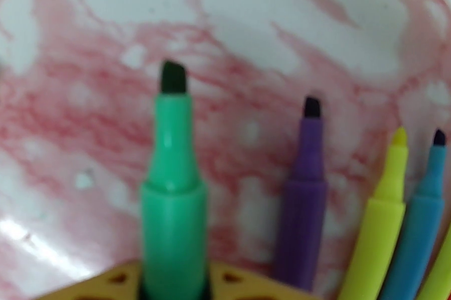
Which direction word would mislead someone about where the yellow marker @ x=384, y=208 is relative to the slim green plastic marker @ x=172, y=194, left or right?
Left

In 'from the camera, the slim green plastic marker @ x=172, y=194 is on the ___ of the yellow marker @ x=384, y=208', which option is correct, right or left?
Left

